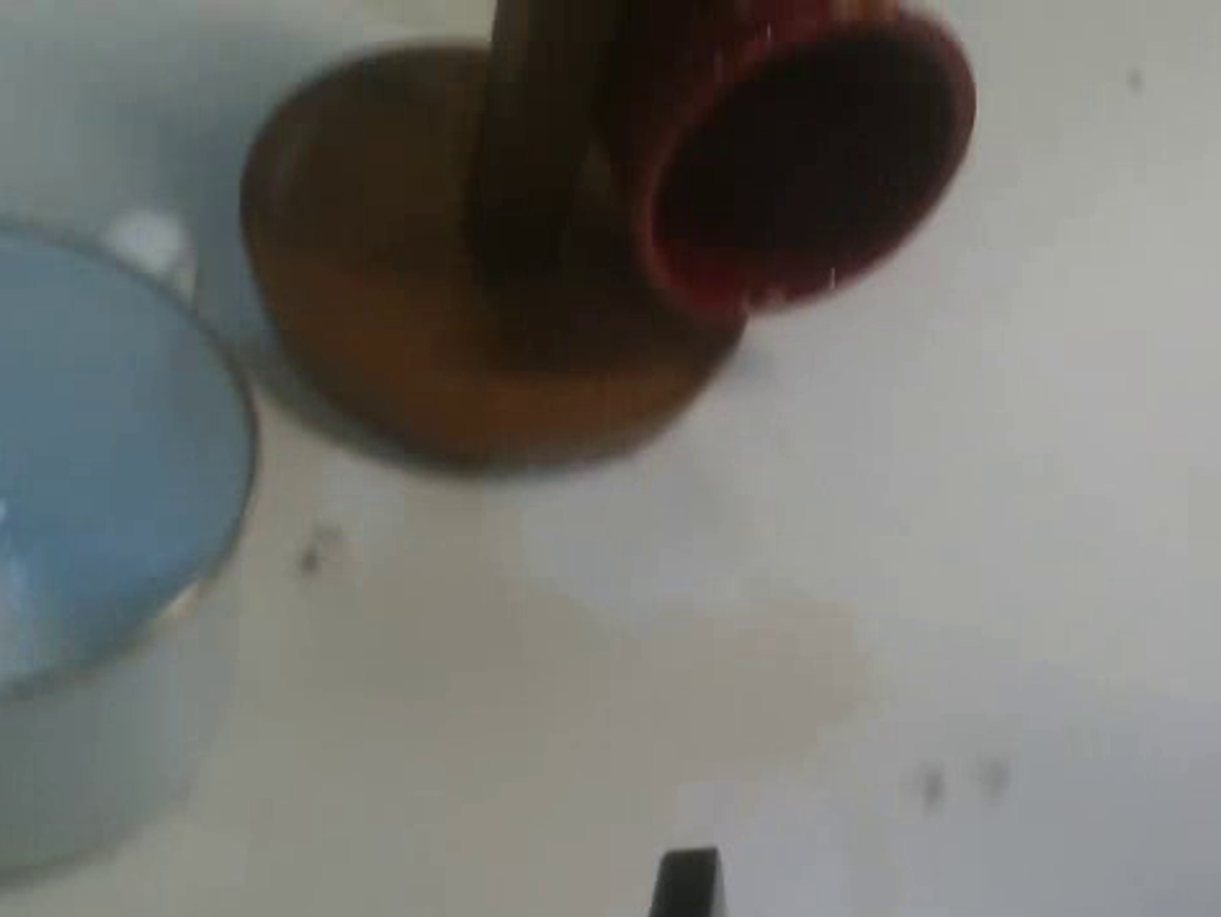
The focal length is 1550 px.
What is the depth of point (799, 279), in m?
0.443
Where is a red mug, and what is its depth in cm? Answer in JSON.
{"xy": [784, 135], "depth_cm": 44.7}
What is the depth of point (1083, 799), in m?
0.453
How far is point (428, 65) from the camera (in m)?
0.466
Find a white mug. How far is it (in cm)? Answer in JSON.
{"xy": [101, 413], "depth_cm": 34.4}
